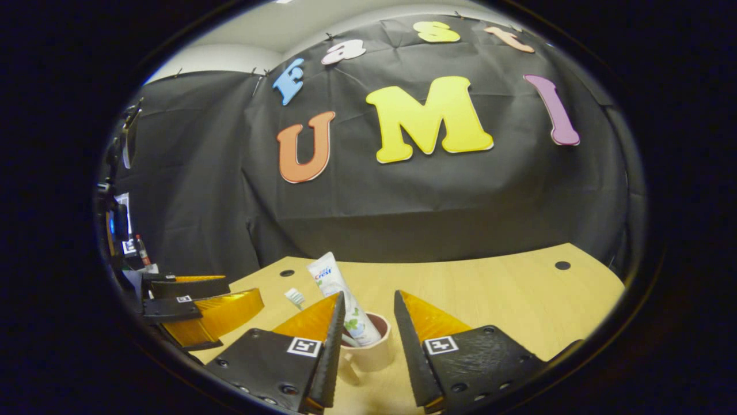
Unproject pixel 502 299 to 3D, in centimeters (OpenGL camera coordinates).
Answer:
(27.4, -20.6, -26.9)

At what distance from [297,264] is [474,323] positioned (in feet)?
2.085

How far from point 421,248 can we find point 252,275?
621 mm

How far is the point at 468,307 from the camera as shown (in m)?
0.285

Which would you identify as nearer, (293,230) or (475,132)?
(475,132)

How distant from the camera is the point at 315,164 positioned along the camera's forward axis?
674mm

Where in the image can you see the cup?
(373,352)

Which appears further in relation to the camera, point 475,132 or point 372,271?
point 372,271

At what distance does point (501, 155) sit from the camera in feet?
1.284

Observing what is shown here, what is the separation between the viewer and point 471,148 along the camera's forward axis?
1.426 ft

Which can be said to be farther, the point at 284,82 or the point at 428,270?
the point at 284,82

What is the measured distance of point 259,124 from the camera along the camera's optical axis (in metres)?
0.794

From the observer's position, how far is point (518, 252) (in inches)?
16.64

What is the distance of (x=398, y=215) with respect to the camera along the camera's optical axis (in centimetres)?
55.3

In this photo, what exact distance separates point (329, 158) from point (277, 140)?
387 millimetres

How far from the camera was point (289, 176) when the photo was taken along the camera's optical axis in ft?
2.425

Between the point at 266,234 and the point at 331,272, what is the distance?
819 millimetres

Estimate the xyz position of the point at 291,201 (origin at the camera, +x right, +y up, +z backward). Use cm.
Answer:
(-34.4, 5.3, -74.6)
